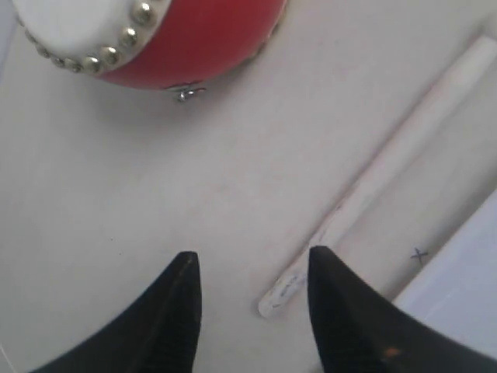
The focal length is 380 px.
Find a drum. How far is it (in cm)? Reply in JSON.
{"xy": [152, 44], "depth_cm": 16.4}
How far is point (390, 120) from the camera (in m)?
0.201
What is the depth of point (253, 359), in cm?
30.2
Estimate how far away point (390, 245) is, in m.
0.216
